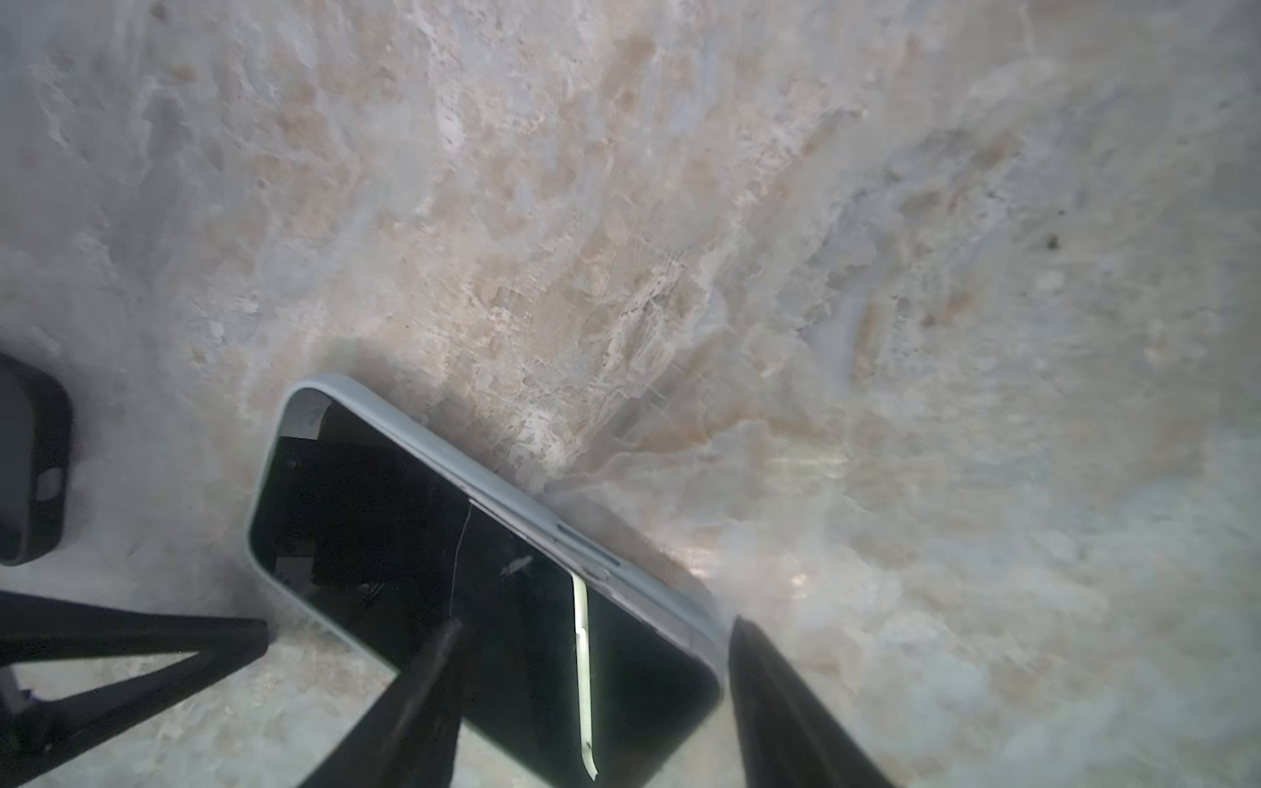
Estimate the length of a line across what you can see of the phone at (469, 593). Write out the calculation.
Actual size ~ 14.8 cm
Opposite edges: (265, 461), (687, 735)
Apparent size = sqrt((687 - 265)**2 + (735 - 461)**2) = 503 px
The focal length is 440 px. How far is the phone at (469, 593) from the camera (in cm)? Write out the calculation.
Distance from the camera = focal length * actual size / apparent size = 440 * 14.8 / 503 = 12.9 cm
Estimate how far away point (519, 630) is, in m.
0.132
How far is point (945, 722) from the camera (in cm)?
12.6
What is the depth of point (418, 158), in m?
0.128
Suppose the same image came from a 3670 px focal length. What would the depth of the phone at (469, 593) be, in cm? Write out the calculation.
Distance from the camera = focal length * actual size / apparent size = 3670 * 14.8 / 503 = 108.0 cm
